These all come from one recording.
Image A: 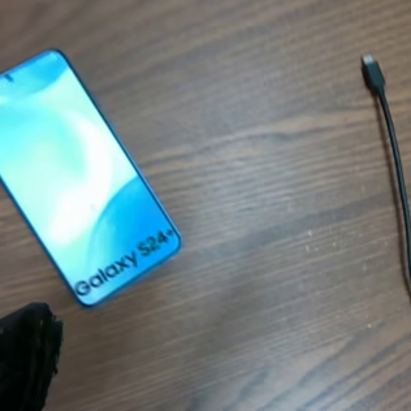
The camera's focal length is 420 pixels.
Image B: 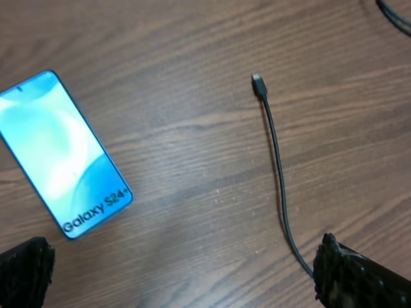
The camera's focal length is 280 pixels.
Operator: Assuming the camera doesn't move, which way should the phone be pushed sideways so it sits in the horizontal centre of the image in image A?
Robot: Right.
